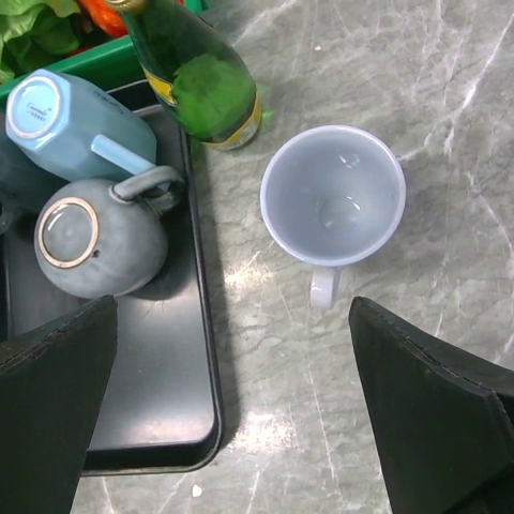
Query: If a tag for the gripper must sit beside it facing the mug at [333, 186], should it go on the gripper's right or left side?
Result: right
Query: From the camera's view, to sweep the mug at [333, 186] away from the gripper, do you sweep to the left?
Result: no
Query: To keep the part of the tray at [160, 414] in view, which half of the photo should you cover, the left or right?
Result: right
